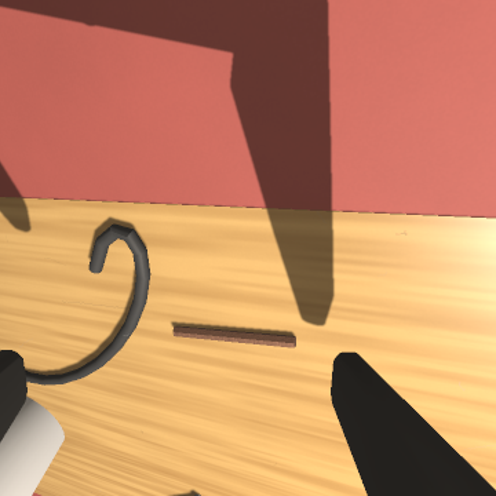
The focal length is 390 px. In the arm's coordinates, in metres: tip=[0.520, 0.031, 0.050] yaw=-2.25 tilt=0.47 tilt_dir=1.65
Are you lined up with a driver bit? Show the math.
Driver bit: at (236, 336)
Where the gripper would land: (219, 300)
Gap right in the picture ≈ 0.008 m
Gap up in the picture ≈ -0.012 m
Picture right, in the arm's axes = (cos(yaw), sin(yaw)) = (cos(-2.25), sin(-2.25)) = (-0.628, -0.778)
Picture up, in the arm's axes = (-sin(yaw), cos(yaw)) = (0.778, -0.628)
Move = gap right * picture right + gap up * picture up = 0.008 * (-0.628, -0.778) + (-0.012) * (0.778, -0.628) = (-0.014, 0.001) m
Target = tip + move = (0.520, 0.031) + (-0.014, 0.001) = (0.506, 0.032) m
Length of the move = sqrt((-0.014)^2 + 0.001^2) = 0.014 m
Lined up (within 0.02 m)? 0.014 < 0.02, so yes
